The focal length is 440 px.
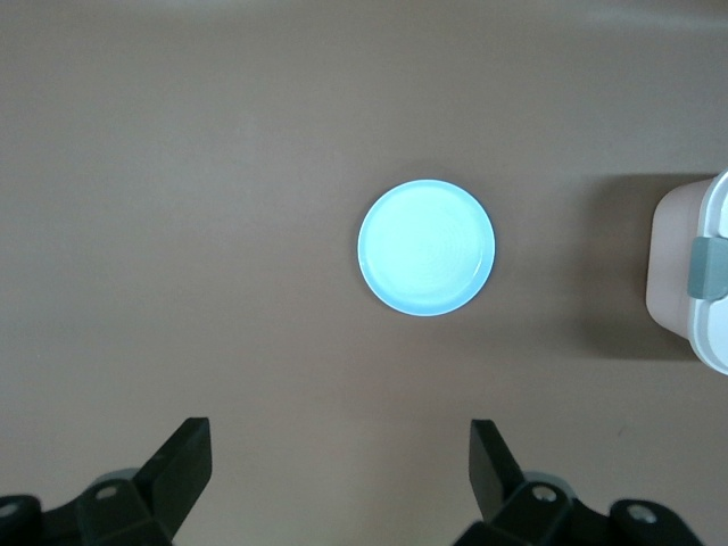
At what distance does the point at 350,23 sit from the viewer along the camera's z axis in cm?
58.6

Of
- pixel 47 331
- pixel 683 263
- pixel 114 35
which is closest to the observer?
pixel 683 263

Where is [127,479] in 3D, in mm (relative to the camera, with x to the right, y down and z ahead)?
(-64, 54, 116)

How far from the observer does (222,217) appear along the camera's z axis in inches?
24.81

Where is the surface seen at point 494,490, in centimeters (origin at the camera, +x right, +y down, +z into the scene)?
(3.5, 5.8, 12.0)

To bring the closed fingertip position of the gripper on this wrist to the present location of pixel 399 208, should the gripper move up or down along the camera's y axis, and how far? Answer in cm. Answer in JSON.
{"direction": "up", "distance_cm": 15.7}

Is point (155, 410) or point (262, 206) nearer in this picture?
point (262, 206)

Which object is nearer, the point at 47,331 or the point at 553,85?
the point at 553,85

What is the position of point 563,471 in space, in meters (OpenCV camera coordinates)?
(0.293, 0.290, 0.655)

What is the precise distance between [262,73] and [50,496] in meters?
0.74

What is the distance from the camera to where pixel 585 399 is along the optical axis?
638 mm

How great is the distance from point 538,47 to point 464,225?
253 millimetres

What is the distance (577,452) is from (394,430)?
0.897 feet

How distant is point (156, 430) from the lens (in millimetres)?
679

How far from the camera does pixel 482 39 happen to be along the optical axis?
0.58 m

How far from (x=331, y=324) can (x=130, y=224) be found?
0.33 m

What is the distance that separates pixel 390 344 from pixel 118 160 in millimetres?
471

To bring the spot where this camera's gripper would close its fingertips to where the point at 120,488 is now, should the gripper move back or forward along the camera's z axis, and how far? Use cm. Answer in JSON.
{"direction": "back", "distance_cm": 5.5}

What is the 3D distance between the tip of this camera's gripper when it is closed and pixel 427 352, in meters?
0.49

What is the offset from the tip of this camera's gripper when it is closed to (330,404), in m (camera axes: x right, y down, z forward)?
(-0.045, 0.127, 0.495)

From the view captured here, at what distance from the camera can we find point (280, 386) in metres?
0.66

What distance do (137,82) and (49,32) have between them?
137mm

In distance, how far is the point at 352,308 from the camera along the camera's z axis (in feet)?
2.09

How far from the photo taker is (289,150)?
613mm

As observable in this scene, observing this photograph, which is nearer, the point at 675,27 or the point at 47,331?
the point at 675,27

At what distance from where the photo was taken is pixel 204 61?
0.60 meters

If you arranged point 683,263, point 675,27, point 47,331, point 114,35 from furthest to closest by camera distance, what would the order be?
1. point 47,331
2. point 114,35
3. point 675,27
4. point 683,263
